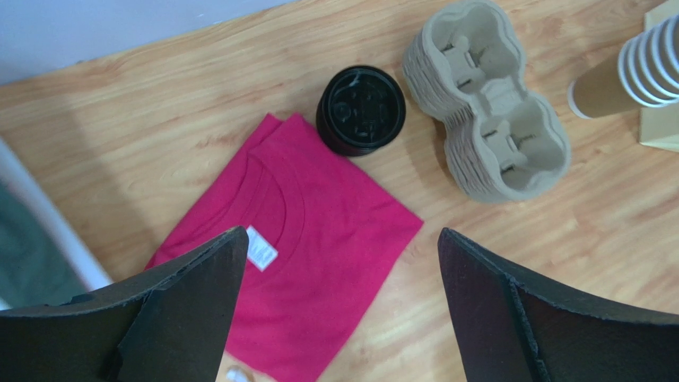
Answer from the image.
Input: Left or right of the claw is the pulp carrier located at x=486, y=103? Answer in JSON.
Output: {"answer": "right"}
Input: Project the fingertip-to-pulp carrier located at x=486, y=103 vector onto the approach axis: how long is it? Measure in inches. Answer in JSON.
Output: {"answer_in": 8.6}
